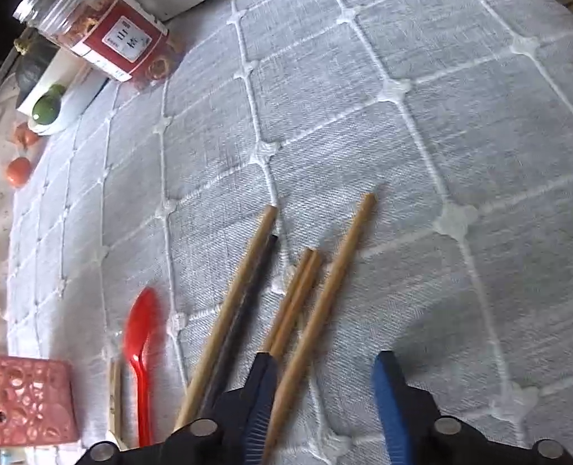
**Which one is closer up, the spot at pixel (415, 394) or the spot at pixel (444, 198)?
A) the spot at pixel (415, 394)
B) the spot at pixel (444, 198)**
A

**Depth reading at the spot at pixel (124, 145)?
A) 9.9 in
B) 19.3 in
C) 5.1 in**
A

**Looking at this photo, would you say the spot at pixel (242, 164) is nearer to the camera than the spot at pixel (179, 88)?
A) Yes
B) No**
A

**What's the camera depth reading for the spot at pixel (461, 51)?
A) 2.5 in
B) 11.1 in
C) 5.3 in**
C

